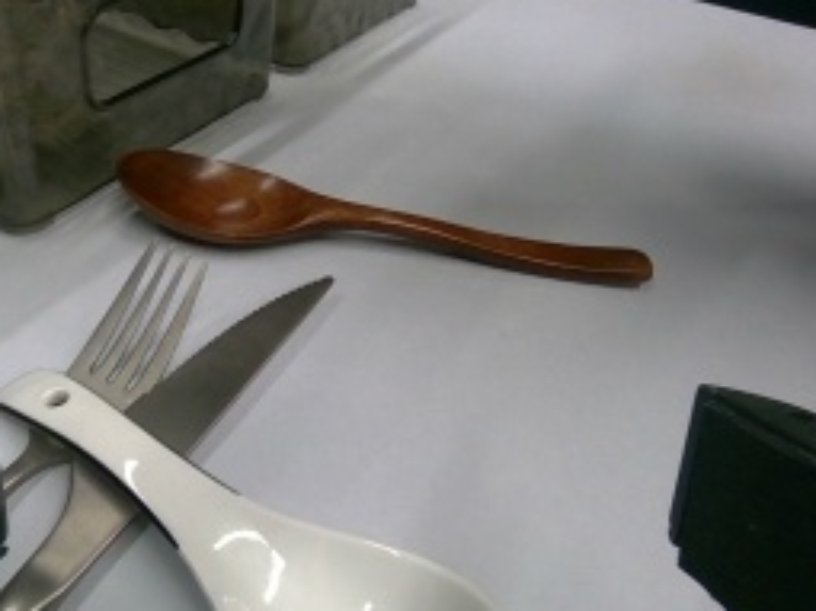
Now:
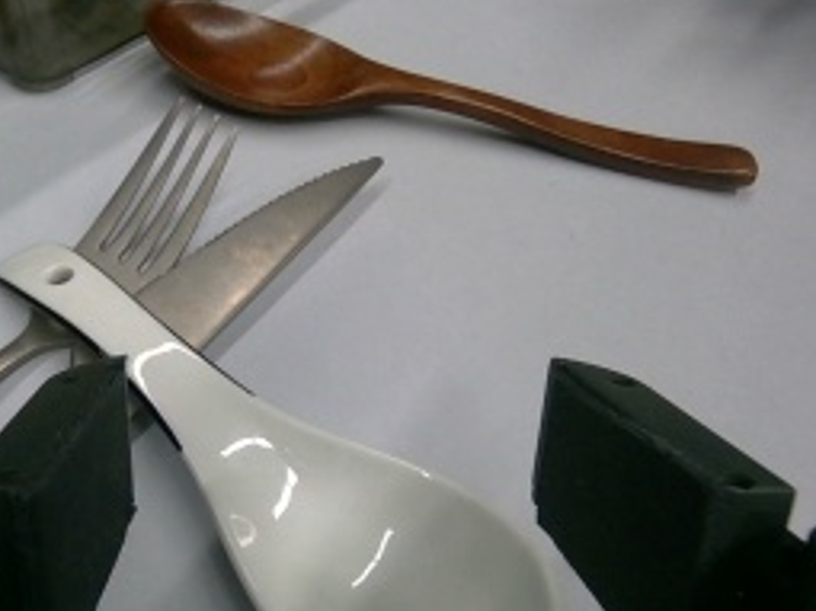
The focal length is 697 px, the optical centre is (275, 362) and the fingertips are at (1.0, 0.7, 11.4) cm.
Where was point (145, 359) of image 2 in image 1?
[136, 466]
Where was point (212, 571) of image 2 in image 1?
out of view
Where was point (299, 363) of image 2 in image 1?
[275, 461]
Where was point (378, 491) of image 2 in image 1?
[355, 570]
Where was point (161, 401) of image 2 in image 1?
[156, 504]
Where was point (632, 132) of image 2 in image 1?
[544, 242]
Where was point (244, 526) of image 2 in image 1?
out of view
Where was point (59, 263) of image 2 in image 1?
[55, 388]
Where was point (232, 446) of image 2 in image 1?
[222, 539]
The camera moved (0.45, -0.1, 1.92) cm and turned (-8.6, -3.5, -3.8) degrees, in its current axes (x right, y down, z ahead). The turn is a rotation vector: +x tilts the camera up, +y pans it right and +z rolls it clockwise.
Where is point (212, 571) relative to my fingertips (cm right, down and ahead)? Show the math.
Match in image 1: out of view, so can't triangulate
Depth by eye: about 12.6 cm
Right of the camera = (x - centre x) * depth / focal length = (212 - 275) * 12.6 / 697 = -1.1 cm
Down from the camera = (y - centre y) * depth / focal length = (571 - 362) * 12.6 / 697 = 3.8 cm
Offset = (right, down, depth) - fingertips = (-1.1, 3.8, 12.6) - (1.0, 0.7, 11.4) = (-2.1, 3.1, 1.2) cm
If I closed now, would that point be between the fingertips? no
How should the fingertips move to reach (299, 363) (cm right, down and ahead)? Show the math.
Match in image 1: (275, 461)
Lens distortion: small
With the camera's turn undone = (275, 461) rotated by (8.6, 3.5, 3.8) degrees = (314, 357)
Disparity in x = 314 - 299 = 15 px
Pixels from centre = 314 - 275 = 39 px
Depth = (focal length * move right - pixels from centre * move ahead) / disparity = (697 * 0.45 - 39 * 1.92) / 15 = (313.65 - 74.88) / 15 = 238.77 / 15 = 15.9 cm
Right of the camera = (x - centre x) * depth / focal length = (299 - 275) * 15.9 / 697 = 0.5 cm
Down from the camera = (y - centre y) * depth / focal length = (363 - 362) * 15.9 / 697 = 0.0 cm
Offset = (right, down, depth) - fingertips = (0.5, 0.0, 15.9) - (1.0, 0.7, 11.4) = (-0.5, -0.7, 4.5) cm
If I closed now, would that point be between the fingertips? no
